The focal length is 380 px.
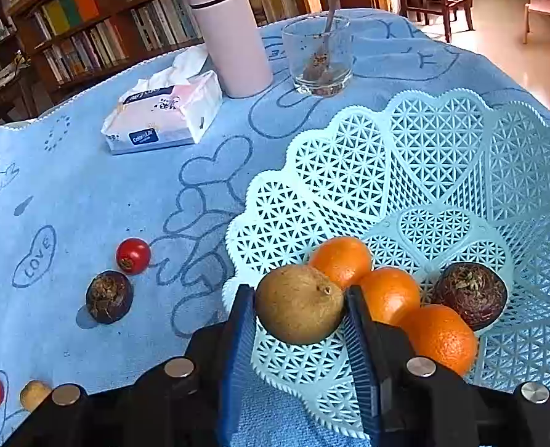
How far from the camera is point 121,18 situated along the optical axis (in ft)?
4.496

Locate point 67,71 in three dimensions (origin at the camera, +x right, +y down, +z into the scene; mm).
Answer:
(-1151, -806, 1731)

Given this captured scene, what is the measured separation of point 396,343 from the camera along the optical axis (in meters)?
0.089

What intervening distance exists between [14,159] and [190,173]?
1.334 ft

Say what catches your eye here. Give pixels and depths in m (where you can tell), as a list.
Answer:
- brownish-green pear-like fruit (299,304): 0.110 m
- dark purple round fruit (470,295): 0.169 m
- small yellowish fruit (34,394)
- pale turquoise lattice plastic basket (547,193): 0.181 m

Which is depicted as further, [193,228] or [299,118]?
[299,118]

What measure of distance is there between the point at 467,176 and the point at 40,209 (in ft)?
1.464

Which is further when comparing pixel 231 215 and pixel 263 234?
pixel 231 215

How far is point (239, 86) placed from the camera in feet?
1.406

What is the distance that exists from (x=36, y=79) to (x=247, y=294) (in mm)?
2317

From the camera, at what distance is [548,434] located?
0.050 meters

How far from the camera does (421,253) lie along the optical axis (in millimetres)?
219

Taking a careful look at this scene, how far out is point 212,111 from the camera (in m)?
0.407

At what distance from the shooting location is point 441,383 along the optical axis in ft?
0.230

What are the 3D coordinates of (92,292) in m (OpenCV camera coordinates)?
(-0.137, 0.053, 0.258)

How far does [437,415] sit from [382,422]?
1.1 centimetres

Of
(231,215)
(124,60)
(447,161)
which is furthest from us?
(124,60)

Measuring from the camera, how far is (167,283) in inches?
10.68
